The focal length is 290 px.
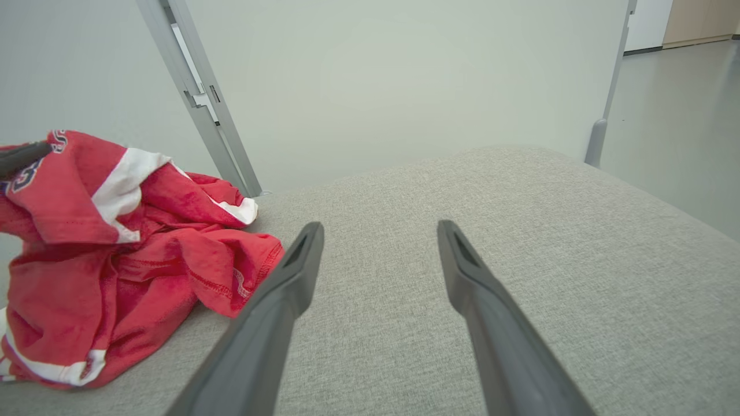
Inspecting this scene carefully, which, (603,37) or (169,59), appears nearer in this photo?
(169,59)

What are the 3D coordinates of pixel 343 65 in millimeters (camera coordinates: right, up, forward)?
(-56, 302, 602)

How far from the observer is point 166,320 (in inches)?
7.92

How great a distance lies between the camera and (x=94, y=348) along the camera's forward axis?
185 millimetres

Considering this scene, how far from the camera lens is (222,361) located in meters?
0.057

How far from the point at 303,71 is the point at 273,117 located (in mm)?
119

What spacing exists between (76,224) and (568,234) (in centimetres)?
36.8

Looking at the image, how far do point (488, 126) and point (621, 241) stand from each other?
0.553 metres

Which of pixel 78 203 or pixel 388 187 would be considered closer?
pixel 78 203

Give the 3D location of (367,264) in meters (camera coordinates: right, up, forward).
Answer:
(-0.001, -0.050, 0.247)

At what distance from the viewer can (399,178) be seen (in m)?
0.387

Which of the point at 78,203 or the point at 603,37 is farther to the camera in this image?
the point at 603,37

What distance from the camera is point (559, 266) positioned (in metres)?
0.217

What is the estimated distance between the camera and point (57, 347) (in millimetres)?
185

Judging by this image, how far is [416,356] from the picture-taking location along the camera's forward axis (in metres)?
0.176

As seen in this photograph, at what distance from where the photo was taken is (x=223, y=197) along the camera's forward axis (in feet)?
0.998

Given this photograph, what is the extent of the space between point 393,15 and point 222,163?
49.8cm

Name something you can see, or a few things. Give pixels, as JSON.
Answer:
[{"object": "garment", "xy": [115, 248]}]
